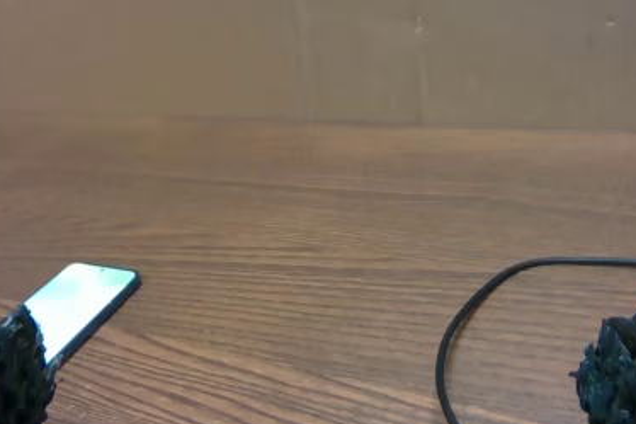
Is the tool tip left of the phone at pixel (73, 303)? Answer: No.
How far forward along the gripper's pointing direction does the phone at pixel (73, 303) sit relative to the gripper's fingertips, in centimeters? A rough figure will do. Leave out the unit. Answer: 25
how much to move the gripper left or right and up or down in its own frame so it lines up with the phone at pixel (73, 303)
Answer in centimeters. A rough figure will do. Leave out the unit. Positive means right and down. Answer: (-19, 21)
